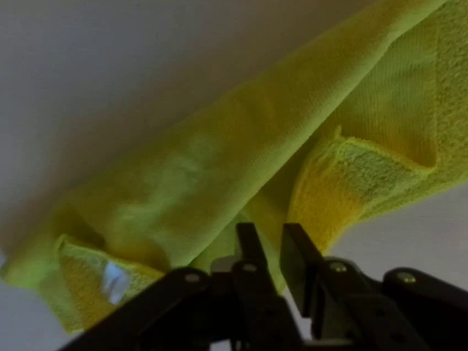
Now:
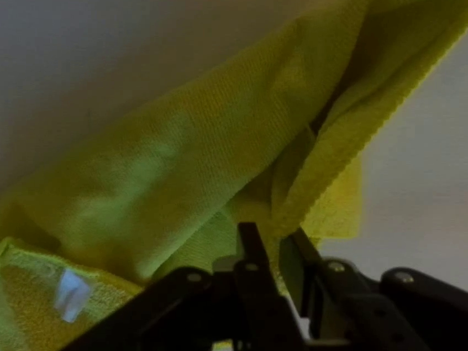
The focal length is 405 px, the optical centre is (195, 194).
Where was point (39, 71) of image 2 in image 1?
[103, 82]
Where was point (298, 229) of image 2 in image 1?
on the gripper
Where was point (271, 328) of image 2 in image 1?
on the gripper
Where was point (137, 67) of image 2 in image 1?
[185, 77]
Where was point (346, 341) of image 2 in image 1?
on the gripper
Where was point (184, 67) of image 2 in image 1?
[226, 76]
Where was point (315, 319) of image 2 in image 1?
on the gripper
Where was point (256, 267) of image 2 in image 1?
on the gripper
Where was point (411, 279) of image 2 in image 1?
on the gripper
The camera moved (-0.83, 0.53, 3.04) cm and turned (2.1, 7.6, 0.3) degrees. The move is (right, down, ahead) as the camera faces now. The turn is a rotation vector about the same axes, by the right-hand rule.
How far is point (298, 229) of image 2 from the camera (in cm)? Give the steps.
In image 1: it moves with the camera, so can't triangulate
Estimated depth ≈ 15.8 cm
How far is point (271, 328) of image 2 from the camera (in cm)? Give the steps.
In image 1: it moves with the camera, so can't triangulate
Estimated depth ≈ 9.2 cm
